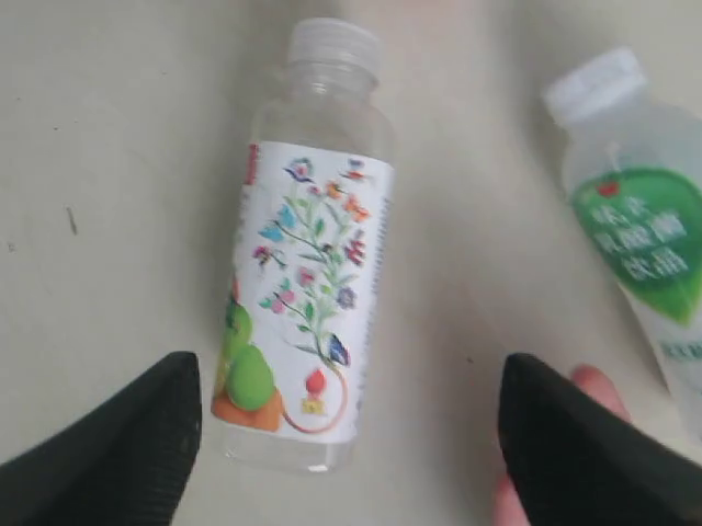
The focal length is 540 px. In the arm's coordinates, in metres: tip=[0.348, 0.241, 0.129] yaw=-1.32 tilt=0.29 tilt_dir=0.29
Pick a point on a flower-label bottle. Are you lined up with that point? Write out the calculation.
Flower-label bottle: at (306, 296)
Spot straight below the gripper: (347, 310)
Offset right in the image ≈ -0.015 m
Offset up in the image ≈ 0.006 m
Image right, in the arm's axes = (cos(yaw), sin(yaw)) = (cos(-1.32), sin(-1.32)) = (0.248, -0.969)
Image up, in the arm's axes = (-sin(yaw), cos(yaw)) = (0.969, 0.248)
Move = offset right × image right + offset up × image up = -0.015 × (0.248, -0.969) + 0.006 × (0.969, 0.248) = (0.002, 0.016) m
New position = tip + move = (0.348, 0.241) + (0.002, 0.016) = (0.350, 0.257) m
Length of the move = √(0.002² + 0.016²) = 0.016 m
Lined up (within 0.02 m)? 0.016 < 0.02, so yes
